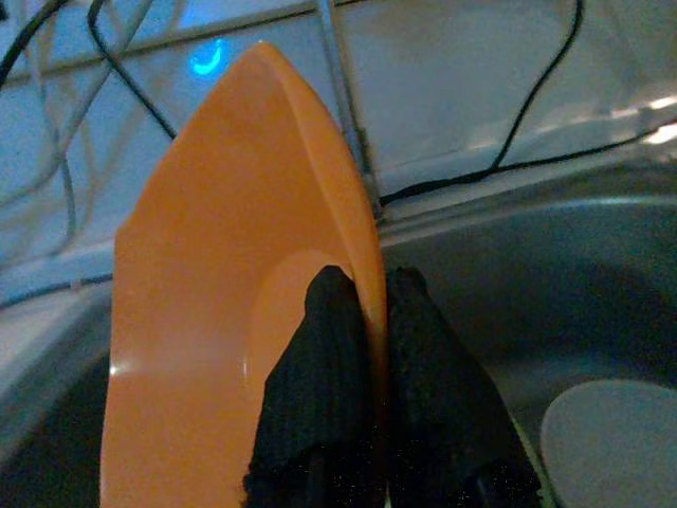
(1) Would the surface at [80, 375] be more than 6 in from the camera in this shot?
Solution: Yep
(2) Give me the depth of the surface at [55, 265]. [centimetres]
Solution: 41.9 cm
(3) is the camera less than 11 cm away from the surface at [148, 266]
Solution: Nope
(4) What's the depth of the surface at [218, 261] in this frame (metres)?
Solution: 0.199 m
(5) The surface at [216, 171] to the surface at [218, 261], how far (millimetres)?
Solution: 48 mm
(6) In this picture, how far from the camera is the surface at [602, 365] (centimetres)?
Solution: 37.5 cm
